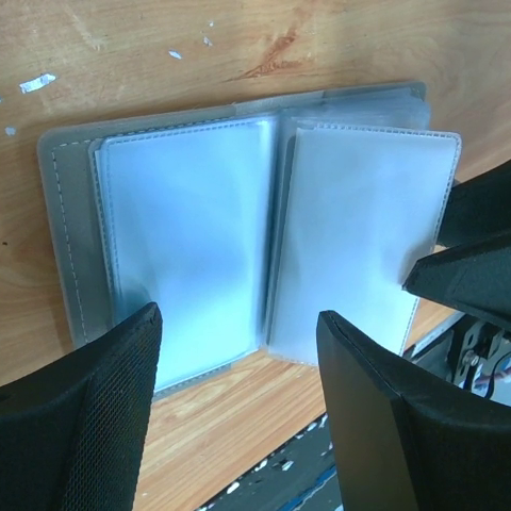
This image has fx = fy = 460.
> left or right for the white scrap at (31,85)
Horizontally, the white scrap at (31,85) is offset from the gripper to the left.
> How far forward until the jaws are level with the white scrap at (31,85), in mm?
The gripper's remaining advance to be level with the white scrap at (31,85) is 20 mm.
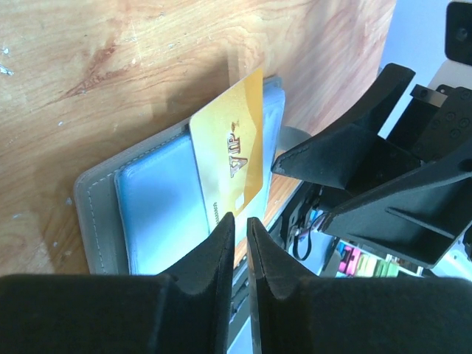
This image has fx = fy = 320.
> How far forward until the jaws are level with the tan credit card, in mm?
The gripper's remaining advance to be level with the tan credit card is 35 mm.
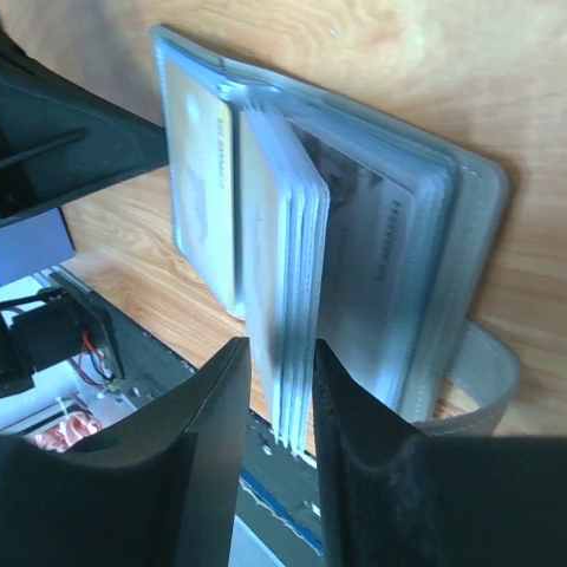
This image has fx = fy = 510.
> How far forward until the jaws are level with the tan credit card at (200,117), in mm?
The gripper's remaining advance to be level with the tan credit card is 70 mm.
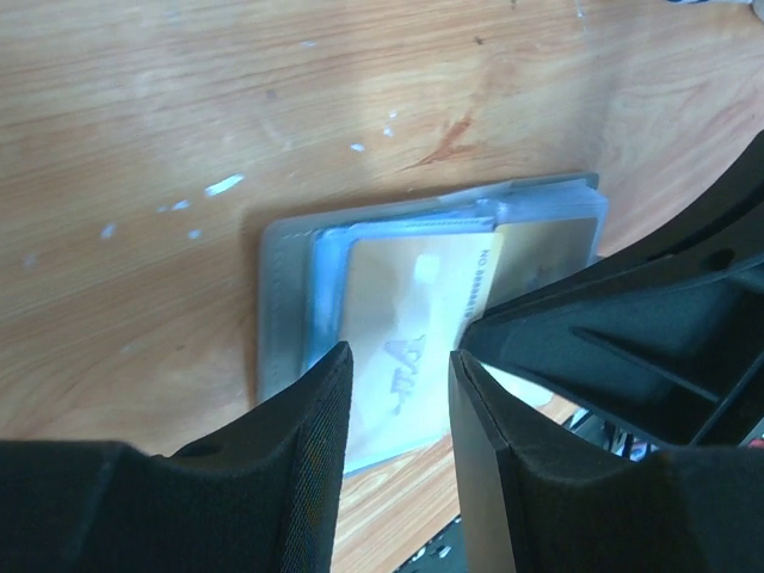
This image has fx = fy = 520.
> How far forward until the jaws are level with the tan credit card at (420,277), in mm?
The gripper's remaining advance to be level with the tan credit card at (420,277) is 22 mm.
